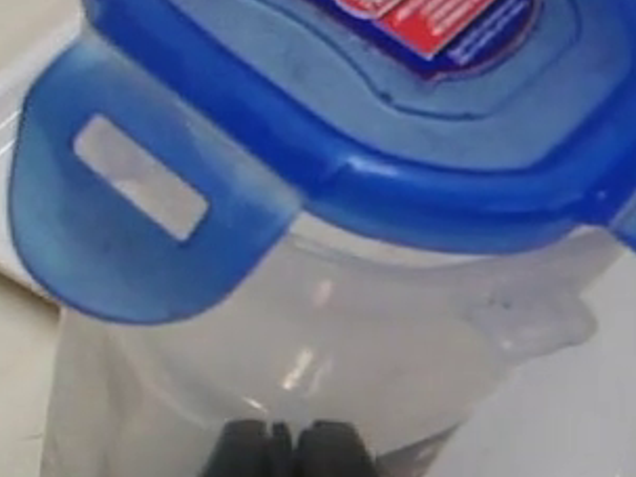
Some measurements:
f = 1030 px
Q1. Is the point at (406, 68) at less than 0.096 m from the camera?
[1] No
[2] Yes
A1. [1] No

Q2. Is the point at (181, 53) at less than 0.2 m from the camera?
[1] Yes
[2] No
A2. [1] Yes

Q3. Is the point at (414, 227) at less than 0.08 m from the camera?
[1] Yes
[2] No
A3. [2] No

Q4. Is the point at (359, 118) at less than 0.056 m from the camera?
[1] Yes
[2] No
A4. [2] No

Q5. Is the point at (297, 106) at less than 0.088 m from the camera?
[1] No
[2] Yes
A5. [1] No

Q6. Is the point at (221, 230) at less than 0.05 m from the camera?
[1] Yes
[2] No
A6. [2] No

